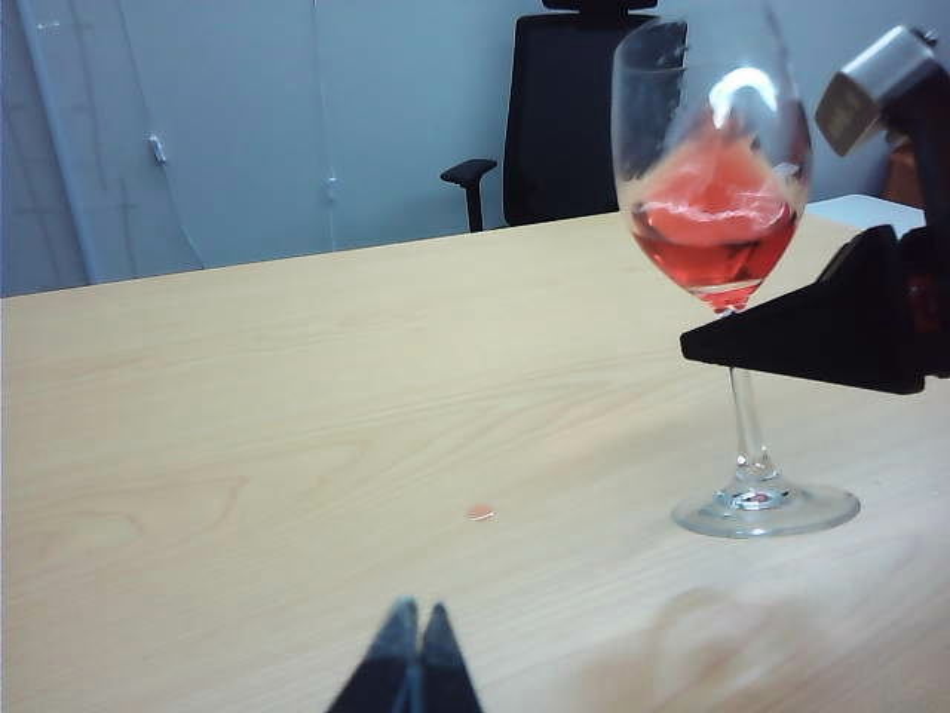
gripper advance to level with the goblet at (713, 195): 0.185 m
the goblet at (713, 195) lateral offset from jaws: 0.091 m right
